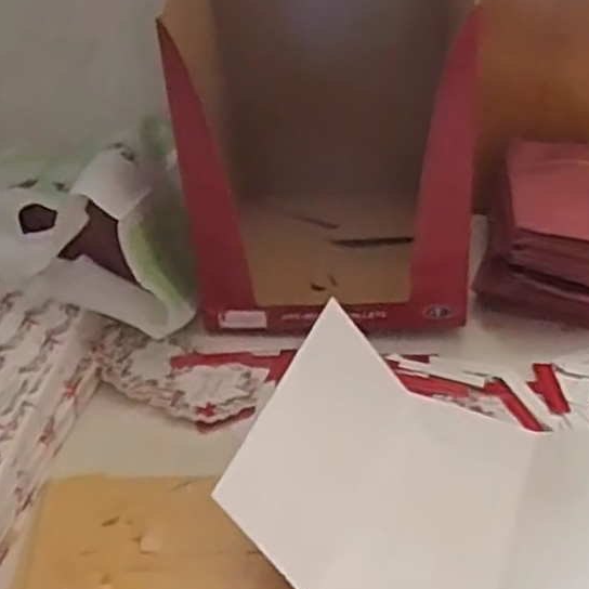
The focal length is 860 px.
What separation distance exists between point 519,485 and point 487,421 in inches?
1.97

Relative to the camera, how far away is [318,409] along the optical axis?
498 mm

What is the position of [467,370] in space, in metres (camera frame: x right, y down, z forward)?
(0.125, 0.055, 0.615)

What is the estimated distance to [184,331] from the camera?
2.174ft

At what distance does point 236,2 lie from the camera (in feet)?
2.568

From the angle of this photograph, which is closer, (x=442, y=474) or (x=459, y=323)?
(x=442, y=474)

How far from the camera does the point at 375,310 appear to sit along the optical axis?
654mm

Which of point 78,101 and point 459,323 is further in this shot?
point 78,101

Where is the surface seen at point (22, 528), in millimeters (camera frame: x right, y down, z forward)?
(-161, 139, 508)

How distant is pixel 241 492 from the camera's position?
445 mm

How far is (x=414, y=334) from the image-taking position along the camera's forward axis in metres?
0.650

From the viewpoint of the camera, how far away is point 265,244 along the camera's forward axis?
75.4 cm

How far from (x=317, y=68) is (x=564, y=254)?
0.974 feet

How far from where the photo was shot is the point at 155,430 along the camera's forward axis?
574mm

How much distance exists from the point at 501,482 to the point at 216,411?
194mm

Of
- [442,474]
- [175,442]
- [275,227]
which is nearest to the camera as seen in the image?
[442,474]

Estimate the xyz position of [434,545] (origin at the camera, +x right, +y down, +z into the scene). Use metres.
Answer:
(0.079, 0.142, 0.480)

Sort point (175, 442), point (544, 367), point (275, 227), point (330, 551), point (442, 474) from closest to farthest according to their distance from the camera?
point (330, 551)
point (442, 474)
point (175, 442)
point (544, 367)
point (275, 227)

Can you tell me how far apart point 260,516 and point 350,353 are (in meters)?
0.131

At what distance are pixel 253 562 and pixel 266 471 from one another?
0.061 metres

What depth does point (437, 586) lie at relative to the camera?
46.1cm

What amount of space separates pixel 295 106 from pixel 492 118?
0.182 meters
